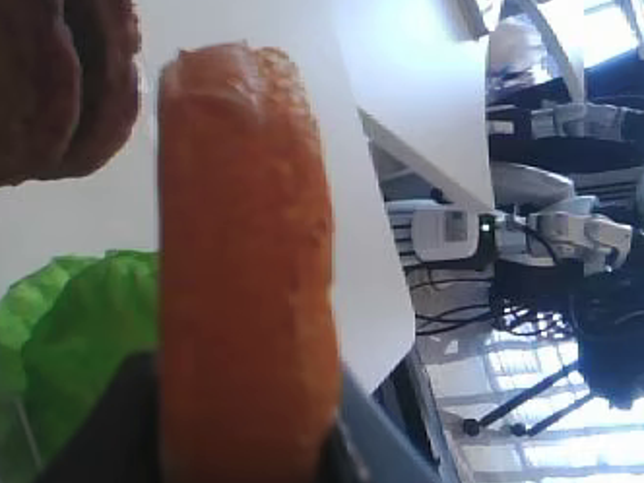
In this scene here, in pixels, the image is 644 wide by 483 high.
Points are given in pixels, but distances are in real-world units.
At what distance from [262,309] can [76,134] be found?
0.202 meters

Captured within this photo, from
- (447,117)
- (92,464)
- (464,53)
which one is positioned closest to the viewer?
(92,464)

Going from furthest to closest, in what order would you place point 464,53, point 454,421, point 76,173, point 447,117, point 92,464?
point 454,421 > point 464,53 > point 447,117 > point 76,173 > point 92,464

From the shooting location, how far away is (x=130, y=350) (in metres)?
0.310

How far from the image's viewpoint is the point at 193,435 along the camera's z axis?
0.089 m

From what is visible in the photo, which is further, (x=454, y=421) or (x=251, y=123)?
(x=454, y=421)

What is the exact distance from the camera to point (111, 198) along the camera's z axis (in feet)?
1.365

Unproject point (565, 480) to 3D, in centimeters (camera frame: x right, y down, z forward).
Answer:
(82.5, 81.2, 344.8)

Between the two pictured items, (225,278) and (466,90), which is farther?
(466,90)

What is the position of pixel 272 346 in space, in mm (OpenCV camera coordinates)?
(-5, 10, 89)

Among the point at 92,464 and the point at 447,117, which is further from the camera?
the point at 447,117

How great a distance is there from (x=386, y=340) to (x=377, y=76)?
31.7cm

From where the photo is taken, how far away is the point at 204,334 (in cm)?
9.0

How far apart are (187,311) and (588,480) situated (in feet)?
11.606

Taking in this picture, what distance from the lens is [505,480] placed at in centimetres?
352.5

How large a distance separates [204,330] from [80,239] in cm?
31.6

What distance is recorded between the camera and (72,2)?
10.47 inches

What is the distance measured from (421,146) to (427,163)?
0.026 meters

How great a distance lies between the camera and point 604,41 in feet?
9.877

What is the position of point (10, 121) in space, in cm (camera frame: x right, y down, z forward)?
(-9.0, -3.5, 26.7)

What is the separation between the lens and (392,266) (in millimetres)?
689

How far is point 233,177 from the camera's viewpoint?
93 mm

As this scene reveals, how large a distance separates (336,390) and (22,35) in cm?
19.7
